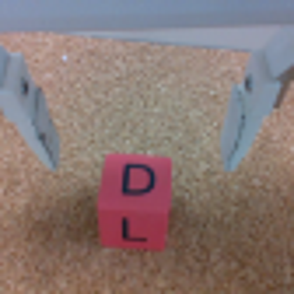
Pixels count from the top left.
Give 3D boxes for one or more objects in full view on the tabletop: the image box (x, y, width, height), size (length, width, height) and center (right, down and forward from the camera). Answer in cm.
red letter cube: [98, 154, 74, 94]; [3.3, 3.2, 3.8]; [-0.5, 2.9, 18.7] cm

